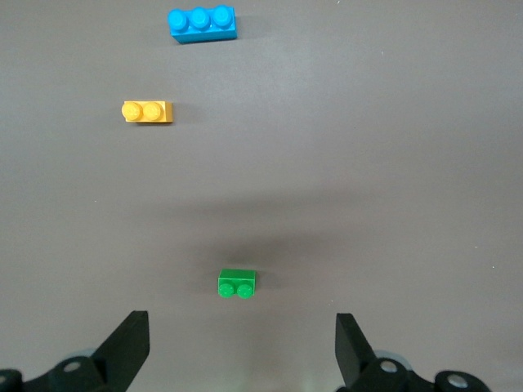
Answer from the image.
(1) For the blue brick at (198,24), what's the left/right correction for the gripper?
Solution: Left: 8.1 centimetres.
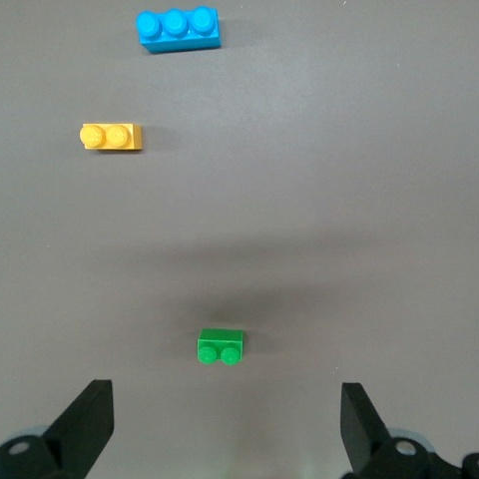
(2) For the blue brick at (176,30), what's the left/right correction for the gripper?
Solution: Left: 7.8 centimetres.
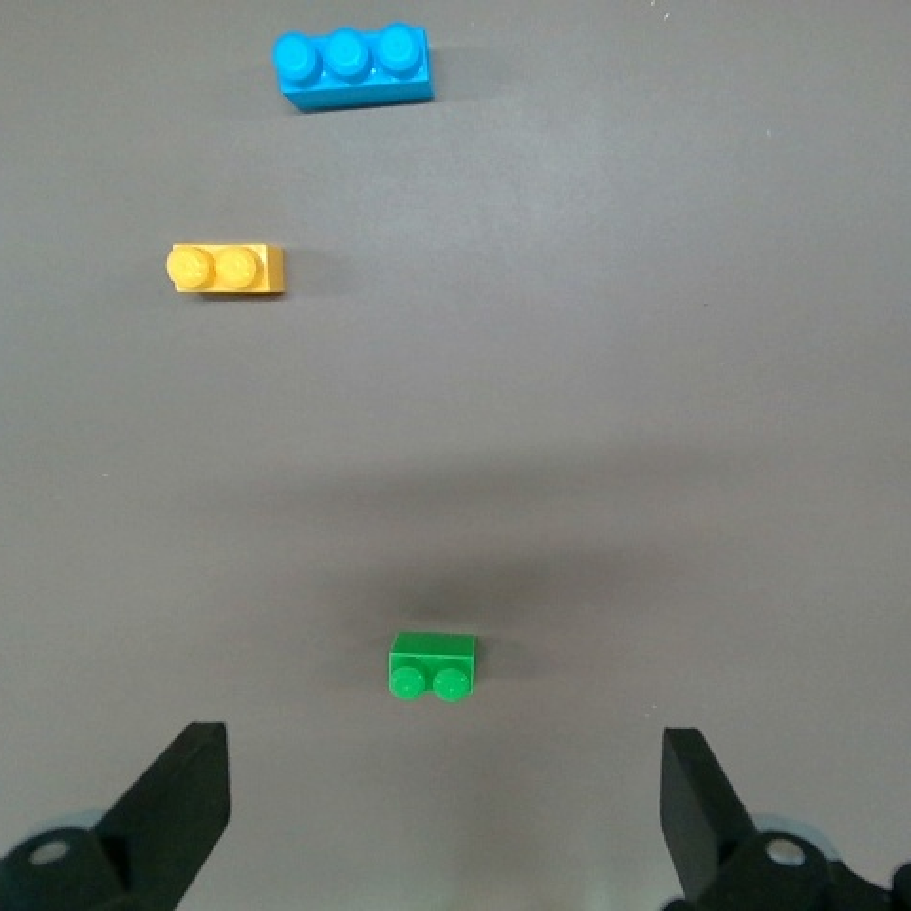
(3) For the blue brick at (348,67), what's the left/right correction for the gripper?
Solution: Left: 7.9 centimetres.
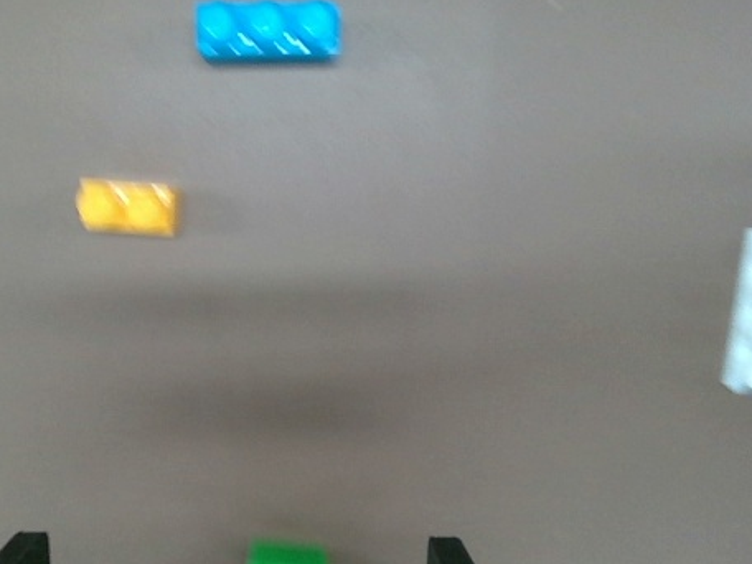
(4) For the yellow block, what's the left/right correction for the gripper?
Solution: Left: 9.9 centimetres.
